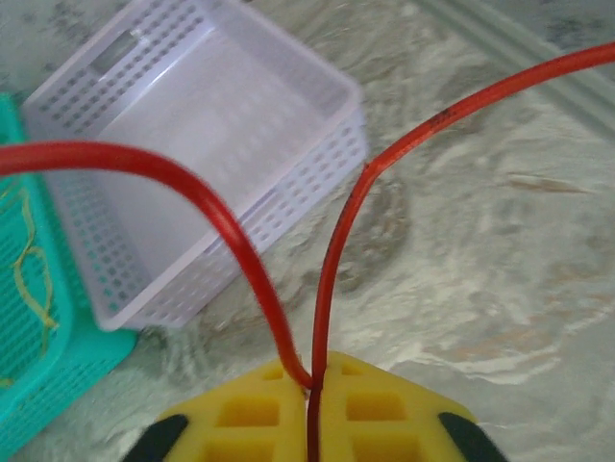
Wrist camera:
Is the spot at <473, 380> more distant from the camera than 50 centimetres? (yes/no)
No.

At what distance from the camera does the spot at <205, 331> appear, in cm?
About 33.1 centimetres.

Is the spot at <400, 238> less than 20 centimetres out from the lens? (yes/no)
No.

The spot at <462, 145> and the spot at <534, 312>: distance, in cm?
I get 14.1 centimetres.

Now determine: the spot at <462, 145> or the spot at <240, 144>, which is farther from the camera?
The spot at <240, 144>, it's more distant.

